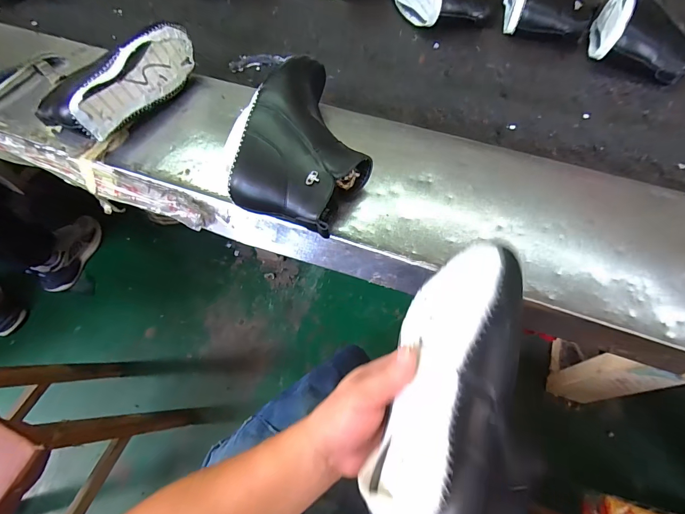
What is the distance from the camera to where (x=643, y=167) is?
52.8 centimetres

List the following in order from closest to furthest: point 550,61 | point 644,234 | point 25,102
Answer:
1. point 644,234
2. point 25,102
3. point 550,61

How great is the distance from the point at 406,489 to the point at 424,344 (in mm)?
104

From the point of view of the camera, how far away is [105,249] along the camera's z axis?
1.233 metres

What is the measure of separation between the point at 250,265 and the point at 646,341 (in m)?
1.052

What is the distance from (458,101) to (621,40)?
0.282m

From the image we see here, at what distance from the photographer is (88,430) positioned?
26.23 inches

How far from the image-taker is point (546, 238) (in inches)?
16.90

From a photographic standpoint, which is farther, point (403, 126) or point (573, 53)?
point (573, 53)

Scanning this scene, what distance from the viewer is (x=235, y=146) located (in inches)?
16.41

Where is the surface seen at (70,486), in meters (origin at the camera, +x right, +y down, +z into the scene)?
(-0.695, 0.584, 0.901)

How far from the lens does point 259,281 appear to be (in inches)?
46.31

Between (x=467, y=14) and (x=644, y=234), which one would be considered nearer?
(x=644, y=234)

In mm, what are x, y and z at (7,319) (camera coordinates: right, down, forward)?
(-1001, 187, 1054)

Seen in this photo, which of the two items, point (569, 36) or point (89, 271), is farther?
point (89, 271)

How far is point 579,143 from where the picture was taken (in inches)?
21.74

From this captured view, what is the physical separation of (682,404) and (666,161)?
800 mm

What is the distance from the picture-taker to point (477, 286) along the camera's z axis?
0.288m

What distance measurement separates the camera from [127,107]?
1.728 ft

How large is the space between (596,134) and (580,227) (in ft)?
0.761

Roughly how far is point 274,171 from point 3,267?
49.50 inches

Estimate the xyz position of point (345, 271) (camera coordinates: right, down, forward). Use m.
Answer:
(0.004, 0.019, 0.458)

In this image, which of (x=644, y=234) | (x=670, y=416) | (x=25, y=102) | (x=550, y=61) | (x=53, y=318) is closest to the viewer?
(x=644, y=234)
